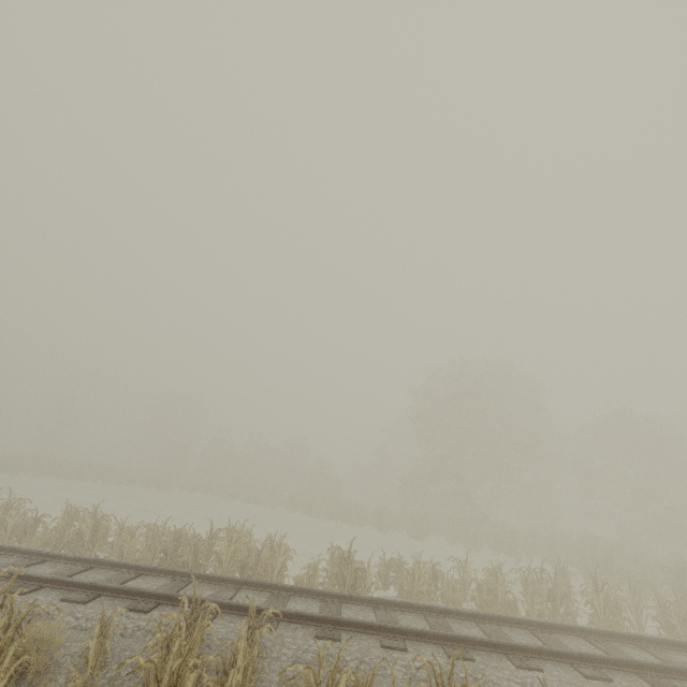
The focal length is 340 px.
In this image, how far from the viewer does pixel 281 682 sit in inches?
205

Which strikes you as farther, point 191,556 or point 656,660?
point 191,556

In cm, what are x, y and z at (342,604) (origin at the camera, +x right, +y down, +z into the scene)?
(-1, 621, 816)

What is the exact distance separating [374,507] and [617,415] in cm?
2478

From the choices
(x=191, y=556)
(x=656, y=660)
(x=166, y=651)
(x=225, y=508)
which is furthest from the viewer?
(x=225, y=508)

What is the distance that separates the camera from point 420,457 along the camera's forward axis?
30344mm

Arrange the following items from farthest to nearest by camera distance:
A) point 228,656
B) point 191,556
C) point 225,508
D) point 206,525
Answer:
1. point 225,508
2. point 206,525
3. point 191,556
4. point 228,656

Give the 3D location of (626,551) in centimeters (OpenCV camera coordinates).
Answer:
(1724, 1266, 2094)

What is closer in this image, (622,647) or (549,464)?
(622,647)

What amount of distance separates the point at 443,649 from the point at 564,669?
2.23 meters

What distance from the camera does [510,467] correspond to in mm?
26766

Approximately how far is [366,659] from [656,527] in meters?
29.9

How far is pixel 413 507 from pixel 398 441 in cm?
1316

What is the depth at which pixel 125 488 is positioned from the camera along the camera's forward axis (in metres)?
33.5

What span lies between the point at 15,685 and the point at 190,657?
2371 mm

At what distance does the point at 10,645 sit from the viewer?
4809 mm

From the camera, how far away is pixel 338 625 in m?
6.79

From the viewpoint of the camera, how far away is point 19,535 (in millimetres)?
11773

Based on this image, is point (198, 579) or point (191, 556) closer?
point (198, 579)

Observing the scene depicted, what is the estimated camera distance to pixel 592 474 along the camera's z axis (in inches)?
1092
